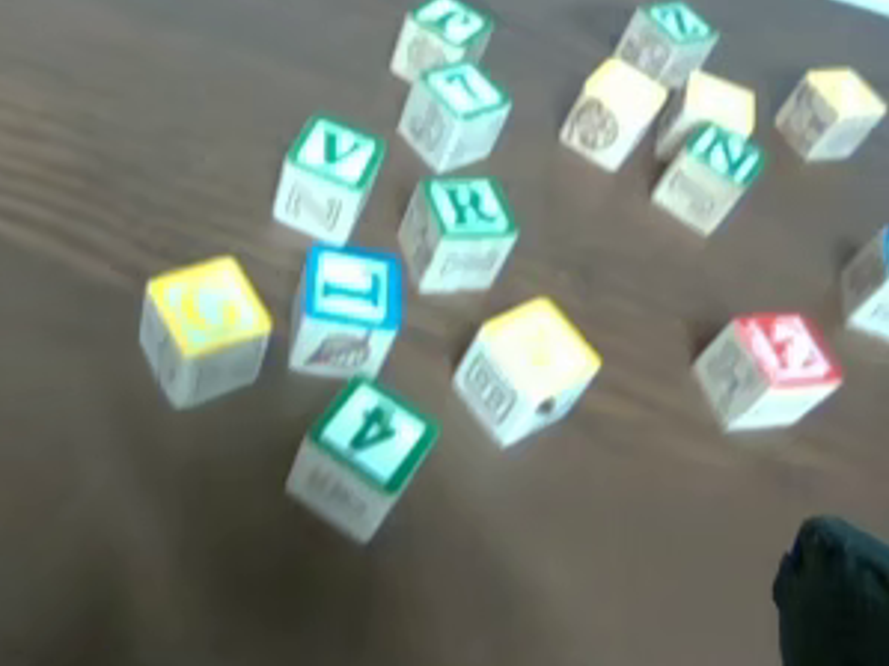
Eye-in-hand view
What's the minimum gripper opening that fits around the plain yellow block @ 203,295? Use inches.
It's about 1.1 in across.
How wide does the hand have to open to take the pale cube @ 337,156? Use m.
I'd say 0.031 m.
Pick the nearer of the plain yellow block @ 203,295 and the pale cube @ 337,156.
Going with the plain yellow block.
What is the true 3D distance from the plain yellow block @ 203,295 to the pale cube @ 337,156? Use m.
It comes to 0.082 m.
